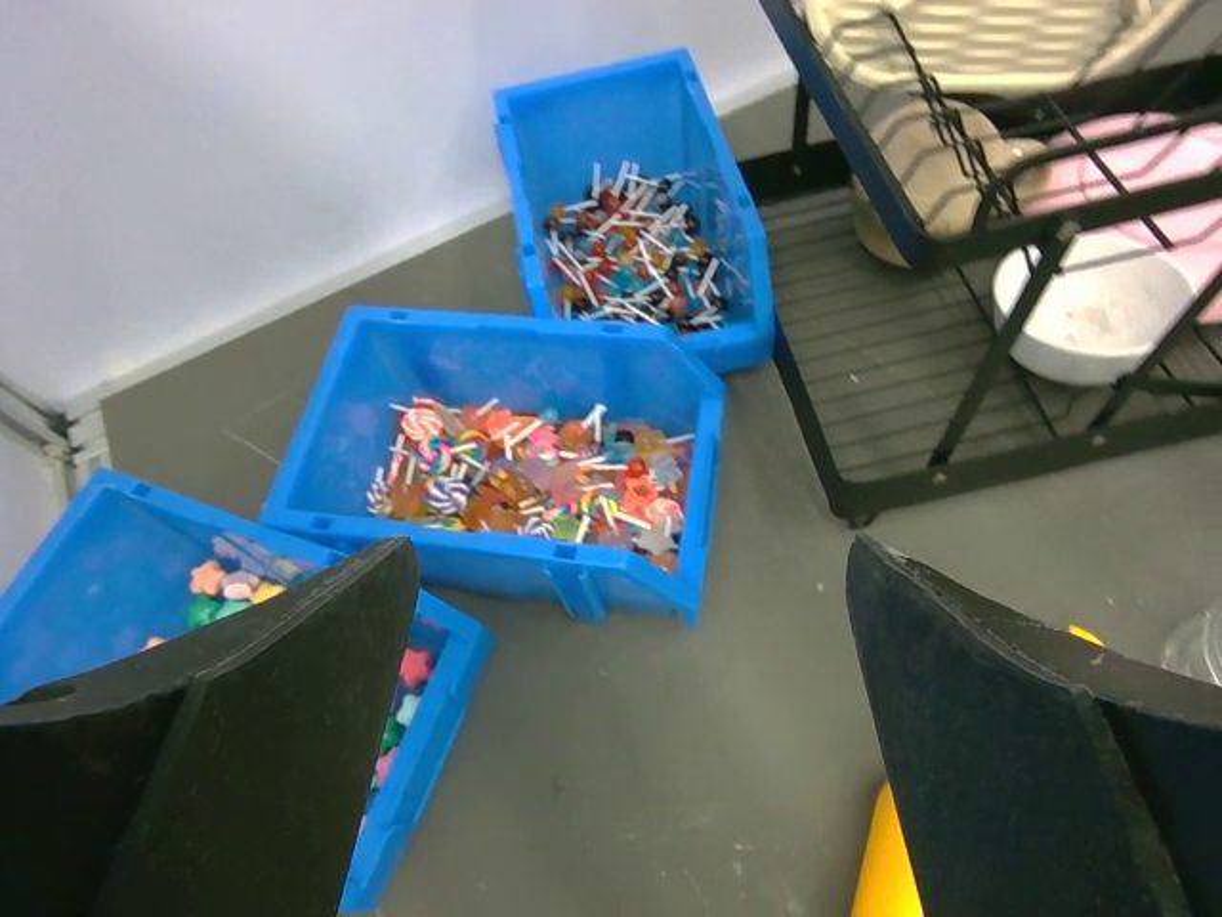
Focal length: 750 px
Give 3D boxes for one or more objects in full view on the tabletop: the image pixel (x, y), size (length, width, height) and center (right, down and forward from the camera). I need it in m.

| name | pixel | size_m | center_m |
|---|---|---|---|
| blue plastic bin | [377, 358] | [0.239, 0.154, 0.112] | [-0.055, 0.010, 0.465] |

